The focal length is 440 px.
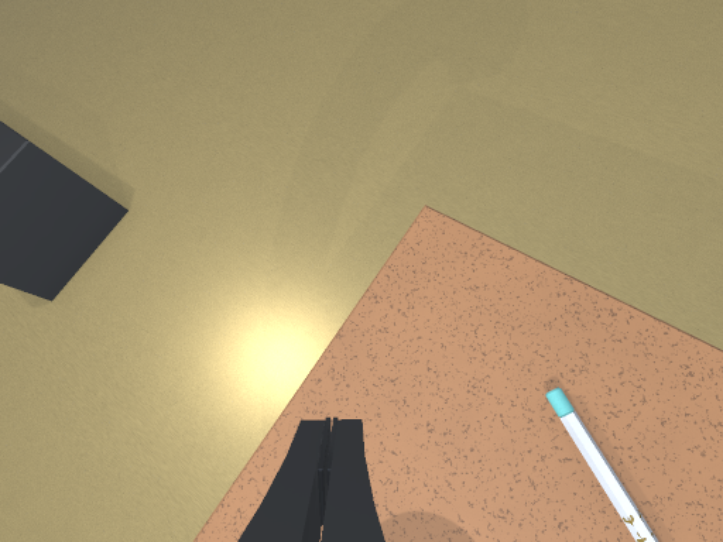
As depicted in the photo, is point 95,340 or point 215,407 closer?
point 215,407

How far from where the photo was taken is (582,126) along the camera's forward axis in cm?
105.2

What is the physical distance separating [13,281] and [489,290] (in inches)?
48.88

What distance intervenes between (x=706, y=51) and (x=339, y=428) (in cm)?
137.4

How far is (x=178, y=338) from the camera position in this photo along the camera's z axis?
108.1 cm

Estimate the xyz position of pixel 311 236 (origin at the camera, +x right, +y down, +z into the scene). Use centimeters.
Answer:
(-12.5, -8.6, 110.4)

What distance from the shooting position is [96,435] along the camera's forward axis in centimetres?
103.5

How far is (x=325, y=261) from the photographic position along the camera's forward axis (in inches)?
42.12

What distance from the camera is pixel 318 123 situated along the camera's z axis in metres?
1.230

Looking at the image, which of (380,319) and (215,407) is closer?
(380,319)

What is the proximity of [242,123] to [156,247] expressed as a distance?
43.2cm

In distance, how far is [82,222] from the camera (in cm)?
116.4

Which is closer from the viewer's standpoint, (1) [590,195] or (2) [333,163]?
(1) [590,195]

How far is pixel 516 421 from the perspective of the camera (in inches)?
9.69

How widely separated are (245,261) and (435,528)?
0.957 metres

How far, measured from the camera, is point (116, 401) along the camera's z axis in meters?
1.056

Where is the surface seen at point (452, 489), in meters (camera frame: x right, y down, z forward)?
(0.049, 0.118, 0.241)
